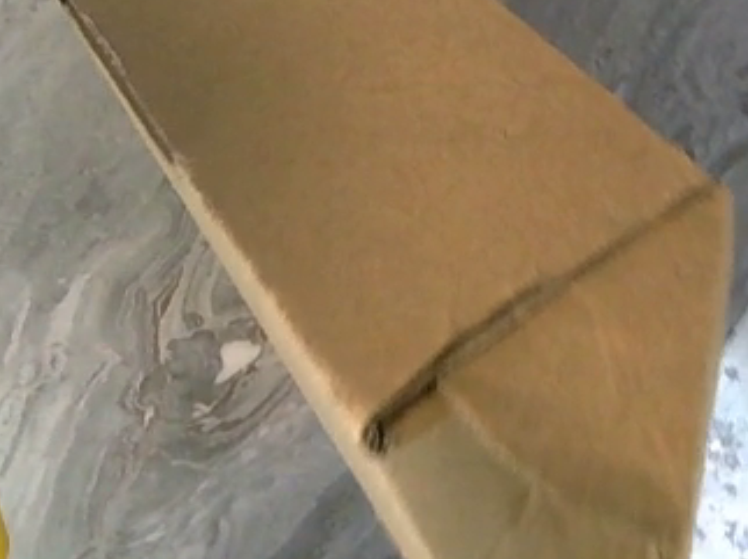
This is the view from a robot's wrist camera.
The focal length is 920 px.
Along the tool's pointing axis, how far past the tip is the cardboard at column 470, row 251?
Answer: 0.026 m.
